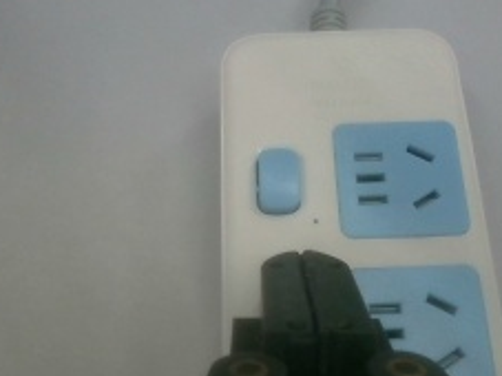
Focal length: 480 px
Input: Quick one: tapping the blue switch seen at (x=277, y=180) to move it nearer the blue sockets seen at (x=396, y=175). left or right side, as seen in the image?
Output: left
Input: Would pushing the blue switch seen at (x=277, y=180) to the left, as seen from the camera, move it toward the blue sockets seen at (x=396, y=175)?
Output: no
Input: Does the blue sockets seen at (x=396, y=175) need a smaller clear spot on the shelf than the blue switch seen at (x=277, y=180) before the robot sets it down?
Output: no
